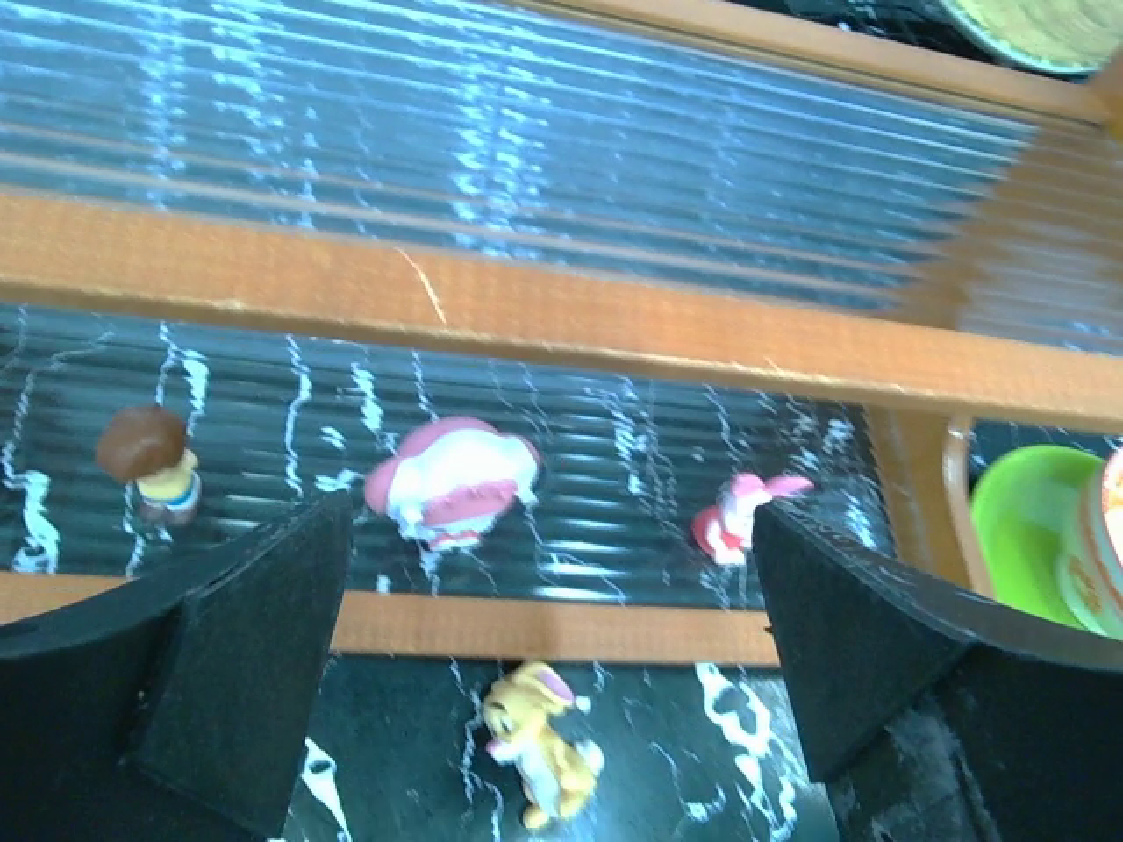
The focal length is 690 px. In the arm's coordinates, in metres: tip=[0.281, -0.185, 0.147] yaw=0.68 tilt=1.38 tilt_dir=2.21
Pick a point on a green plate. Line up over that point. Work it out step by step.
Green plate: pixel (1023, 499)
Going straight down, the gripper lands at: (487, 628)
Offset right in the image ~ 0.265 m
Offset up in the image ~ 0.081 m
Image right, in the arm's axes = (cos(yaw), sin(yaw)) = (cos(0.68), sin(0.68)) = (0.778, 0.629)
Image up, in the arm's axes = (-sin(yaw), cos(yaw)) = (-0.629, 0.778)
Move = offset right * image right + offset up * image up = 0.265 * (0.778, 0.629) + 0.081 * (-0.629, 0.778) = (0.155, 0.230) m
New position = tip + move = (0.281, -0.185) + (0.155, 0.230) = (0.436, 0.045) m
Distance to move = sqrt(0.155**2 + 0.230**2) = 0.277 m
Lined up already (within 0.02 m)? 0.277 >= 0.02, so no
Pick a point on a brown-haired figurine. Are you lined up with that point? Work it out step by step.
Brown-haired figurine: pixel (143, 448)
Going straight down, the gripper lands at: (487, 628)
Offset right in the image ~ -0.112 m
Offset up in the image ~ 0.037 m
Image right, in the arm's axes = (cos(yaw), sin(yaw)) = (cos(0.68), sin(0.68)) = (0.778, 0.629)
Image up, in the arm's axes = (-sin(yaw), cos(yaw)) = (-0.629, 0.778)
Move = offset right * image right + offset up * image up = -0.112 * (0.778, 0.629) + 0.037 * (-0.629, 0.778) = (-0.110, -0.042) m
New position = tip + move = (0.281, -0.185) + (-0.110, -0.042) = (0.171, -0.227) m
Distance to move = sqrt((-0.110)**2 + (-0.042)**2) = 0.118 m
Lined up (within 0.02 m)? 0.118 >= 0.02, so no
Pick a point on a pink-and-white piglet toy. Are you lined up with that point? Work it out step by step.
Pink-and-white piglet toy: pixel (723, 527)
Going straight down, the gripper lands at: (487, 628)
Offset right in the image ~ 0.086 m
Offset up in the image ~ 0.040 m
Image right, in the arm's axes = (cos(yaw), sin(yaw)) = (cos(0.68), sin(0.68)) = (0.778, 0.629)
Image up, in the arm's axes = (-sin(yaw), cos(yaw)) = (-0.629, 0.778)
Move = offset right * image right + offset up * image up = 0.086 * (0.778, 0.629) + 0.040 * (-0.629, 0.778) = (0.042, 0.085) m
New position = tip + move = (0.281, -0.185) + (0.042, 0.085) = (0.323, -0.100) m
Distance to move = sqrt(0.042**2 + 0.085**2) = 0.095 m
Lined up (within 0.02 m)? 0.095 >= 0.02, so no
